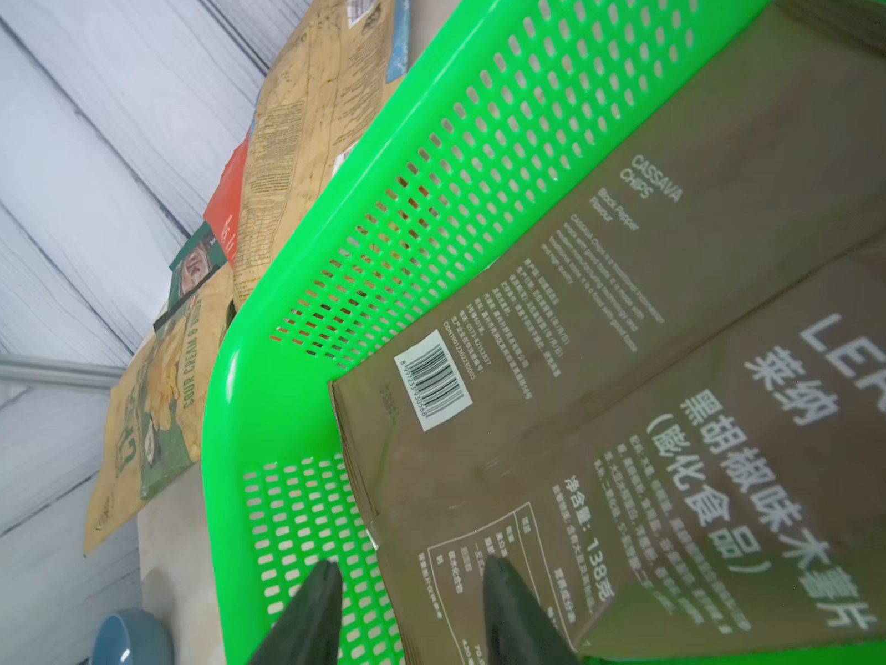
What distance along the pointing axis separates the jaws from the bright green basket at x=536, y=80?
12.4 cm
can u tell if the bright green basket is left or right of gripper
right
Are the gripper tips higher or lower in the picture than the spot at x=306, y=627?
higher
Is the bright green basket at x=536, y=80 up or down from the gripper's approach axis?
up
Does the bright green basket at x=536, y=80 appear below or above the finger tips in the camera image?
above
